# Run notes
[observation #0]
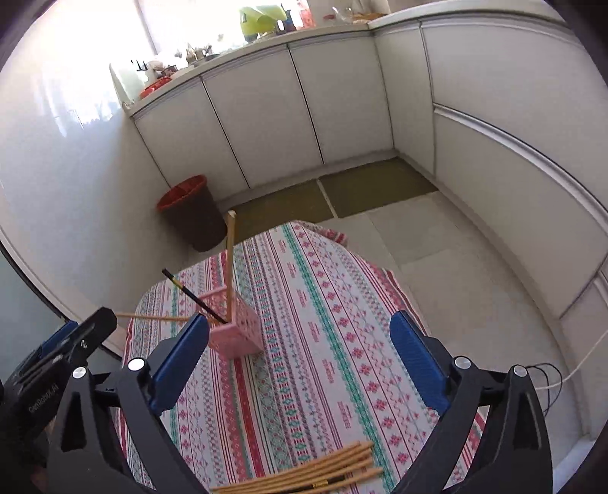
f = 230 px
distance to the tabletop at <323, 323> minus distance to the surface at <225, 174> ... -29.1 inches
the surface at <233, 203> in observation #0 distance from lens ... 48.7 inches
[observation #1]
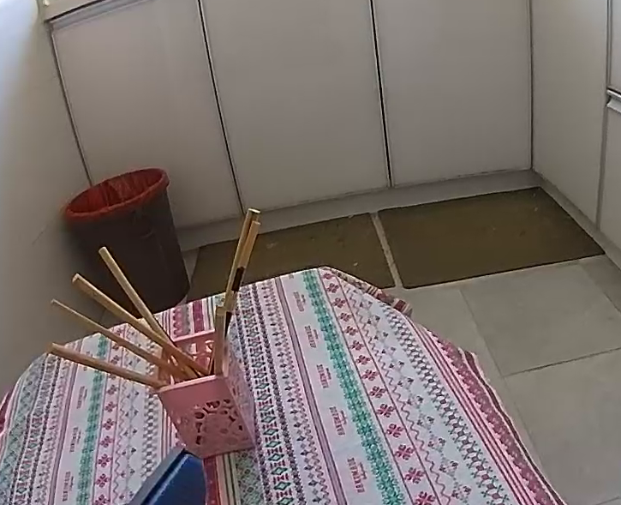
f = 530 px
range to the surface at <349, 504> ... 16.5 inches
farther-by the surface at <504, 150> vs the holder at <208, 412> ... 34.9 inches
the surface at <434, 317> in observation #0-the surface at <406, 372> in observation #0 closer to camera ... the surface at <406, 372> in observation #0
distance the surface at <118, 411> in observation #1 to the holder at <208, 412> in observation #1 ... 7.2 inches
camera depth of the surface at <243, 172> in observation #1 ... 54.2 inches
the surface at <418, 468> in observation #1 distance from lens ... 17.2 inches
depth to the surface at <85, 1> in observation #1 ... 43.9 inches
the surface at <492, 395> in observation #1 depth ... 20.5 inches
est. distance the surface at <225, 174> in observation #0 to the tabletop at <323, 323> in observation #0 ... 38.8 inches
